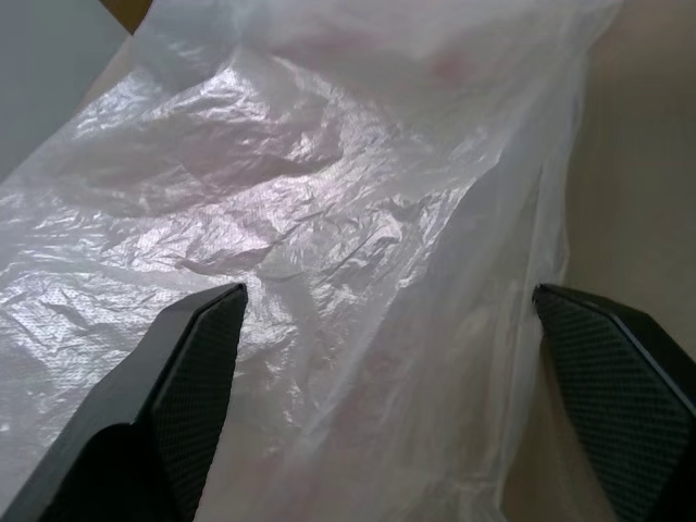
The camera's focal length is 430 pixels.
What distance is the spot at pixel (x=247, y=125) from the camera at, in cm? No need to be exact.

17 cm

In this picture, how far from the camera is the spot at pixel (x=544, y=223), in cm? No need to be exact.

11 cm

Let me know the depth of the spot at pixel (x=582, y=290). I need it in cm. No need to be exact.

10 cm

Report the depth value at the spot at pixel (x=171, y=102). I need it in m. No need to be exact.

0.19 m

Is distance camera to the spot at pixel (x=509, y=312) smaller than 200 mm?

Yes

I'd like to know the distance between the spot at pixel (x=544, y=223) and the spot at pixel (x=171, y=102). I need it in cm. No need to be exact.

16 cm

